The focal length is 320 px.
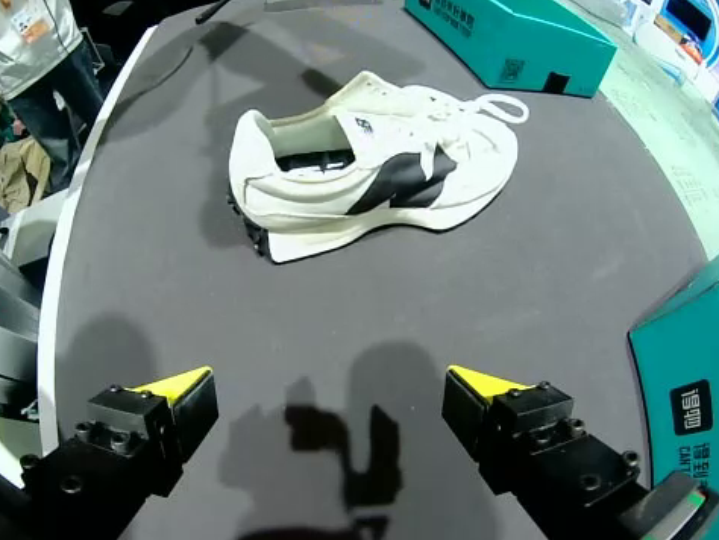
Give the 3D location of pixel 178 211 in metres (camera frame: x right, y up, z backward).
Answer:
(-0.191, 0.061, -0.299)

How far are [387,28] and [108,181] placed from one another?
1.842 ft

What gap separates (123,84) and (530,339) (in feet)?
2.52

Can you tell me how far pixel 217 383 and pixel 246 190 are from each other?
155 millimetres

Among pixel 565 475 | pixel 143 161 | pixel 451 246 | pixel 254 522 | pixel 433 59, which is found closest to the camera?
pixel 565 475

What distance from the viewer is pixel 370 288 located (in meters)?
0.27

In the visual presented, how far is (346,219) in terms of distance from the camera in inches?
10.14

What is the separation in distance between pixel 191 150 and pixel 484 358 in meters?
0.39

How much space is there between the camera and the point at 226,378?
234mm

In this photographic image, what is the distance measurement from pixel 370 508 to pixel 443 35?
0.69 m

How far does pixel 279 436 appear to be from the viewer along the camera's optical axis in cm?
21.8

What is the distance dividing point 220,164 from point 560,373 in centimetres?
41.4

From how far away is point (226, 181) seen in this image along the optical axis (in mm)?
317

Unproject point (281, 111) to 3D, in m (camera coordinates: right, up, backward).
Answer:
(-0.097, 0.203, -0.368)

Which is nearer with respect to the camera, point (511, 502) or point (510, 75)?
point (511, 502)

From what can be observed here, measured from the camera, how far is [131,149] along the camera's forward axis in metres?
0.34

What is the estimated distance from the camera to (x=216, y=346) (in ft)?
0.80

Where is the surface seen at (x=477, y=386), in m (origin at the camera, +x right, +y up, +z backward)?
(0.041, -0.040, -0.100)

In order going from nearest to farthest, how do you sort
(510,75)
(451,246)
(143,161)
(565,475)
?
(565,475) < (451,246) < (143,161) < (510,75)

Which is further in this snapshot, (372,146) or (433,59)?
(433,59)

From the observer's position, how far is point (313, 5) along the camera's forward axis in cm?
55.8

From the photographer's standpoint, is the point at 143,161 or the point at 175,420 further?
the point at 143,161

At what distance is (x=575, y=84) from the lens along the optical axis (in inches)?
16.55
